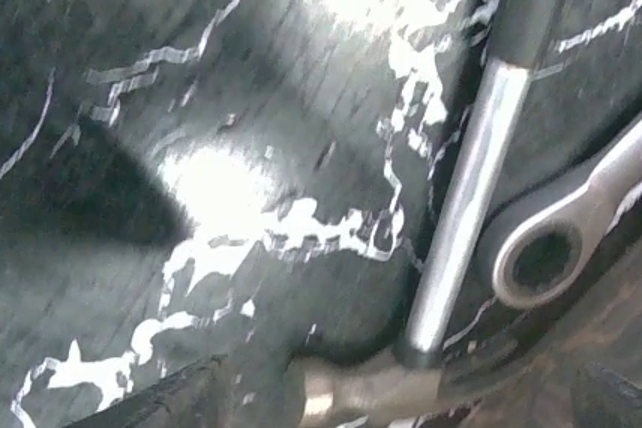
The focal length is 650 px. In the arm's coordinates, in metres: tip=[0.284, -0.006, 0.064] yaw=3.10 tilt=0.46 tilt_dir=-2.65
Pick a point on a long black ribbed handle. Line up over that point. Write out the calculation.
Long black ribbed handle: pixel (528, 47)
Going straight down, the gripper lands at: (333, 261)
Offset right in the picture: about 0.047 m
Offset up in the picture: about 0.058 m
Picture right, in the arm's axes = (cos(yaw), sin(yaw)) = (cos(3.10), sin(3.10)) = (-0.999, 0.042)
Picture up, in the arm's axes = (-sin(yaw), cos(yaw)) = (-0.042, -0.999)
Move = offset right * picture right + offset up * picture up = 0.047 * (-0.999, 0.042) + 0.058 * (-0.042, -0.999) = (-0.049, -0.056) m
Goal = tip + move = (0.284, -0.006) + (-0.049, -0.056) = (0.235, -0.062) m
Distance to move = sqrt((-0.049)^2 + (-0.056)^2) = 0.074 m
Lined up to begin with (within 0.02 m)? 0.074 >= 0.02, so no
